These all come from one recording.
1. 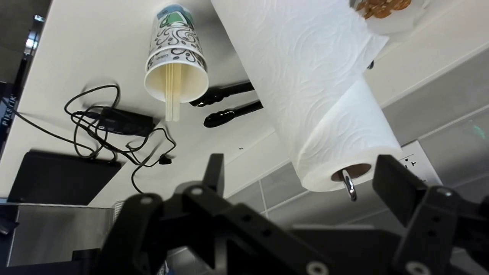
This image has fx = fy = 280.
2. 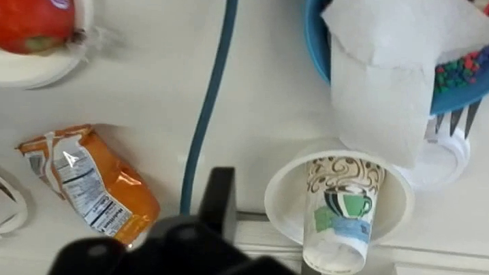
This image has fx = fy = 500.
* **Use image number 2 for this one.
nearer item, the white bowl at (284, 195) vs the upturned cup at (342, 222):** upturned cup
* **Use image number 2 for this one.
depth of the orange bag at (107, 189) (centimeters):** 55
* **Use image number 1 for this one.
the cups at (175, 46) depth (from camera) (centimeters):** 37
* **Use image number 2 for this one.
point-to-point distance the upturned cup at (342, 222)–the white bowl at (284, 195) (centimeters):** 10
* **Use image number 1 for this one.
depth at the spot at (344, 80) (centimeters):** 26
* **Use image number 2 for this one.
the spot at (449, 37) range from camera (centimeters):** 38
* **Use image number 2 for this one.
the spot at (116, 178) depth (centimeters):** 57
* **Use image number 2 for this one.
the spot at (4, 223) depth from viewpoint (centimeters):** 69
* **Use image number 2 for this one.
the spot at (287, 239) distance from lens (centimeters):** 65
